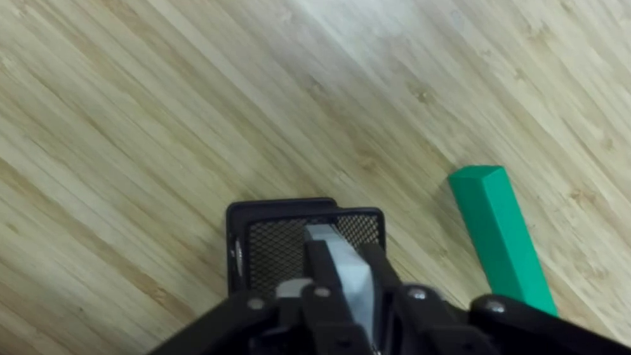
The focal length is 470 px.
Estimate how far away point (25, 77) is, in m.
0.209
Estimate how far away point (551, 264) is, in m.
0.279
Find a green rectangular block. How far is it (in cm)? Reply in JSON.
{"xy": [480, 182], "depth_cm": 23.3}
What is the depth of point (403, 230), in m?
0.258
